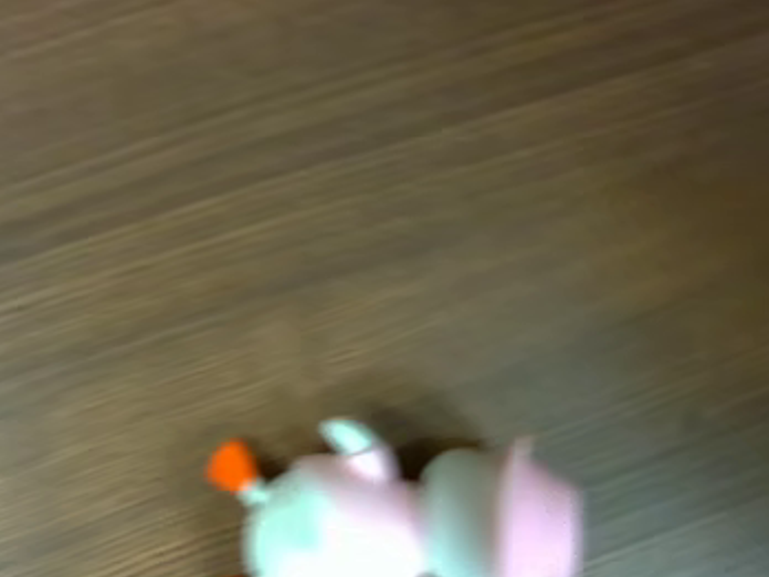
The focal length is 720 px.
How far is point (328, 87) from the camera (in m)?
0.26
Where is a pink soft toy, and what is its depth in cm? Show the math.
Pixel: (352, 536)
Edge pixels: (243, 542), (579, 536)
Span in the image = √((579 − 243)² + (542 − 536)²) = 336 px
Real span ≈ 10.5 cm
Depth = focal length × real span ÷ span in the image = 720 × 10.5 ÷ 336 = 22.5 cm
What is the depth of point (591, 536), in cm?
27.3
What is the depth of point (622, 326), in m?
0.28
